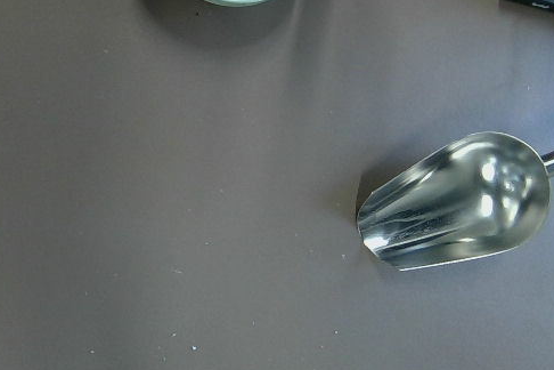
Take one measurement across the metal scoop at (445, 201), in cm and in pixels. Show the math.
Actual size ≈ 15.1 cm
Endpoints: (357, 219), (548, 181)
Size in the image = √((548 - 357)² + (219 - 181)²) = 195 px
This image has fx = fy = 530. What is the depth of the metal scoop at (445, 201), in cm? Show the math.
Depth = focal length × actual size / size in the image = 530 × 15.1 / 195 = 41.0 cm
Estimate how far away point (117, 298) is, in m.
0.414
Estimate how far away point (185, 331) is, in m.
0.419
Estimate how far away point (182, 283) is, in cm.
42.1
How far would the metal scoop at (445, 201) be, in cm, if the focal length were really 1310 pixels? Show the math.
Depth = focal length × actual size / size in the image = 1310 × 15.1 / 195 = 101.4 cm
